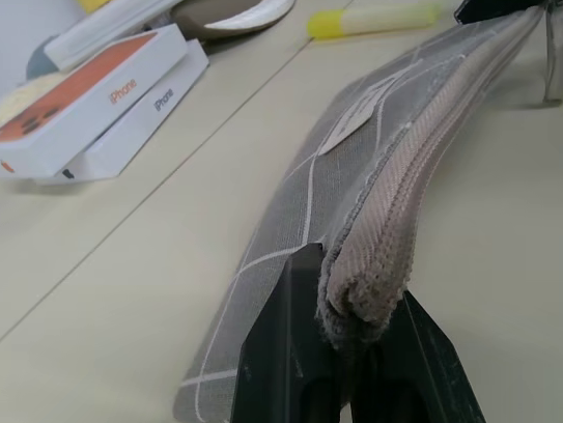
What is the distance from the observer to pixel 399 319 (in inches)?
2.48

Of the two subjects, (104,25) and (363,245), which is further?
(104,25)

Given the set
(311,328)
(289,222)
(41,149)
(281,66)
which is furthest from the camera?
(281,66)

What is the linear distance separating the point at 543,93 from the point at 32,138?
308mm

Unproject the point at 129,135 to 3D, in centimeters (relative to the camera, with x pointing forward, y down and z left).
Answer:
(33.2, -6.1, 12.2)

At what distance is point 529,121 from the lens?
0.181 m

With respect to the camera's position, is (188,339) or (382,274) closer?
(382,274)

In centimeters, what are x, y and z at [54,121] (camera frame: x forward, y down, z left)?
(29.2, -6.3, 16.0)

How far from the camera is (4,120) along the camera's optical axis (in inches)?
18.03

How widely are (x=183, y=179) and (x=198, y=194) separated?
29 mm

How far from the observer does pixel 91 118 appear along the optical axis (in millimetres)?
310

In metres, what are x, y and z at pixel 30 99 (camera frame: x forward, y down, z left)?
(0.453, -0.123, 0.273)

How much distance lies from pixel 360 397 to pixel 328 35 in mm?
349

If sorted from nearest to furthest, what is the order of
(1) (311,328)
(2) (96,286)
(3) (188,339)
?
(1) (311,328) → (3) (188,339) → (2) (96,286)

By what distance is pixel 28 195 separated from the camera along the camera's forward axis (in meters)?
0.361

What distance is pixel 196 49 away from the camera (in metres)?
0.407

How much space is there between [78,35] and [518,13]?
40.7 cm

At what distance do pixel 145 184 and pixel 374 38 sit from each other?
0.685ft

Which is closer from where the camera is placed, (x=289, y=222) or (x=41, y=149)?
(x=289, y=222)

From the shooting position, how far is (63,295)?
0.229 m

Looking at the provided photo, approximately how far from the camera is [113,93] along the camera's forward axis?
0.323m

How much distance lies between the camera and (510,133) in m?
0.181

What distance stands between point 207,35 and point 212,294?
32.8 centimetres
